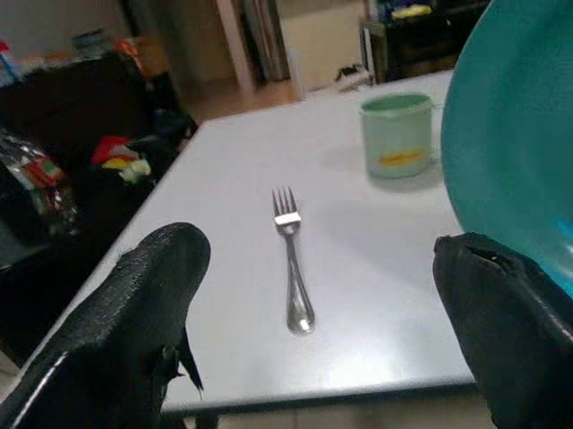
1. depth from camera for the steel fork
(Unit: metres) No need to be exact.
about 0.32 meters
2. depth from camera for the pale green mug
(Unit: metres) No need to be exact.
about 0.39 meters
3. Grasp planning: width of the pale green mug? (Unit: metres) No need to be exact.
about 0.08 meters
